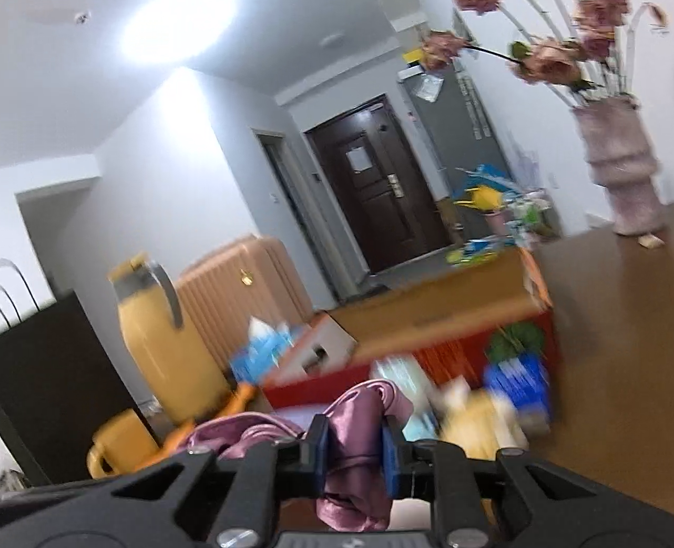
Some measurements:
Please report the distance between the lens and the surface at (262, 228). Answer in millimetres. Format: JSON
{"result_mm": 3119}
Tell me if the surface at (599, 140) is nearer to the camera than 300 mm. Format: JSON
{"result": false}
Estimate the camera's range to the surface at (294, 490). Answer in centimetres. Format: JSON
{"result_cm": 9}
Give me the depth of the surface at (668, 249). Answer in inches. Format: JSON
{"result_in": 16}
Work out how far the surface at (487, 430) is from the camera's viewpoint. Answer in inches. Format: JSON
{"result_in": 8}
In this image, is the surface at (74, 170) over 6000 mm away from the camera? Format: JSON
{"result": false}
